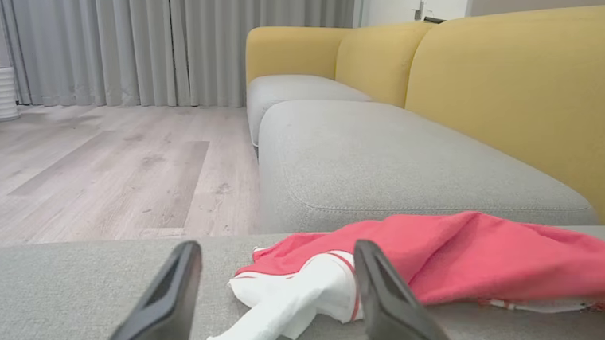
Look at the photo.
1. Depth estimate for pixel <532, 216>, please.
66.5 cm.
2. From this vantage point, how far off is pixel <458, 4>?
191.0 cm.
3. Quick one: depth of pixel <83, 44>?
324.5 cm.
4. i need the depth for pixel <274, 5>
344.0 cm.
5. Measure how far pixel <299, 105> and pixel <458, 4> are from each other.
100.8 cm.
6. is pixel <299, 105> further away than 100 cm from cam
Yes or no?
Yes.
